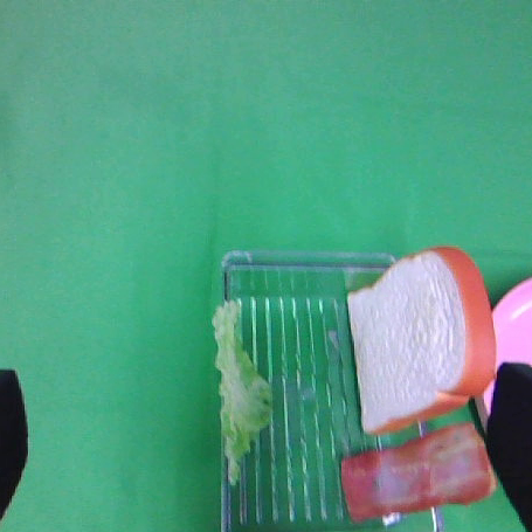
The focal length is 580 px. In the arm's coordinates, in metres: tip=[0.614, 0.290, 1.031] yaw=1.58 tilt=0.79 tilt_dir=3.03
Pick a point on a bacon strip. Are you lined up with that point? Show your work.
Bacon strip: at (440, 468)
Where the gripper would land, going straight down: (191, 482)
Error right in the image: about 0.147 m
Error up in the image: about 0.007 m
Image right, in the arm's axes = (cos(yaw), sin(yaw)) = (cos(1.58), sin(1.58)) = (-0.009, 1.000)
Image up, in the arm's axes = (-sin(yaw), cos(yaw)) = (-1.000, -0.009)
Move = error right * image right + error up * image up = 0.147 * (-0.009, 1.000) + 0.007 * (-1.000, -0.009) = (-0.008, 0.147) m
Goal = tip + move = (0.614, 0.290) + (-0.008, 0.147) = (0.606, 0.437) m
Length of the move = sqrt((-0.008)^2 + 0.147^2) = 0.147 m
Lined up (within 0.02 m)? 0.147 >= 0.02, so no
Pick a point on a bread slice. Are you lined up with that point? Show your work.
Bread slice: at (421, 324)
Where the gripper would land, going straight down: (191, 482)
Error right in the image: about 0.132 m
Error up in the image: about 0.088 m
Image right, in the arm's axes = (cos(yaw), sin(yaw)) = (cos(1.58), sin(1.58)) = (-0.009, 1.000)
Image up, in the arm's axes = (-sin(yaw), cos(yaw)) = (-1.000, -0.009)
Move = error right * image right + error up * image up = 0.132 * (-0.009, 1.000) + 0.088 * (-1.000, -0.009) = (-0.089, 0.131) m
Goal = tip + move = (0.614, 0.290) + (-0.089, 0.131) = (0.525, 0.421) m
Length of the move = sqrt((-0.089)^2 + 0.131^2) = 0.158 m
Lined up (within 0.02 m)? 0.158 >= 0.02, so no
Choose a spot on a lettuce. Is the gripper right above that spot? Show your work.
Lettuce: at (244, 391)
Where the gripper would land, going straight down: (191, 482)
Error right in the image: about 0.035 m
Error up in the image: about 0.061 m
Image right, in the arm's axes = (cos(yaw), sin(yaw)) = (cos(1.58), sin(1.58)) = (-0.009, 1.000)
Image up, in the arm's axes = (-sin(yaw), cos(yaw)) = (-1.000, -0.009)
Move = error right * image right + error up * image up = 0.035 * (-0.009, 1.000) + 0.061 * (-1.000, -0.009) = (-0.061, 0.034) m
Goal = tip + move = (0.614, 0.290) + (-0.061, 0.034) = (0.553, 0.324) m
Length of the move = sqrt((-0.061)^2 + 0.034^2) = 0.070 m
Lined up (within 0.02 m)? 0.070 >= 0.02, so no
